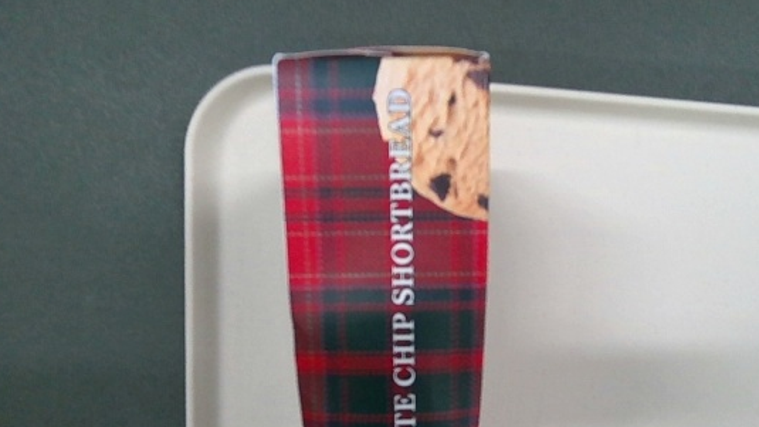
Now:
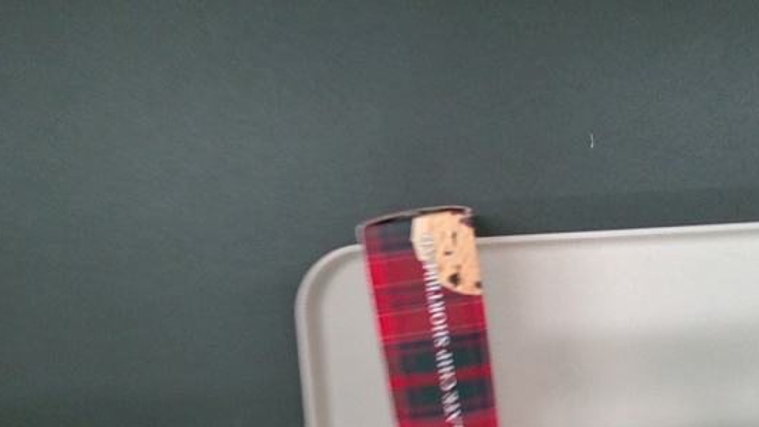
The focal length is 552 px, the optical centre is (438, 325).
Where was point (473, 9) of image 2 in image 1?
out of view
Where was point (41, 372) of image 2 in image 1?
out of view
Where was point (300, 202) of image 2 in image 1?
[205, 3]
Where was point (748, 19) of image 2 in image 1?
out of view
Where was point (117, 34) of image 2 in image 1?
out of view
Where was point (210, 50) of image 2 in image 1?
out of view
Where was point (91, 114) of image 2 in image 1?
out of view
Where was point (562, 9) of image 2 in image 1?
out of view
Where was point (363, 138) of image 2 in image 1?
out of view
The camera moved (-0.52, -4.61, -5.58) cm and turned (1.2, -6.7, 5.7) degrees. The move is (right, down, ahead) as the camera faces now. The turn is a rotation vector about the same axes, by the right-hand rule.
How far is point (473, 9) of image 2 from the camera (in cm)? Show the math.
Match in image 1: out of view, so can't triangulate
Depth by eye ≈ 25.8 cm
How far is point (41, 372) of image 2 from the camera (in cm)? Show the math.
Match in image 1: out of view, so can't triangulate
Depth by eye ≈ 27.9 cm
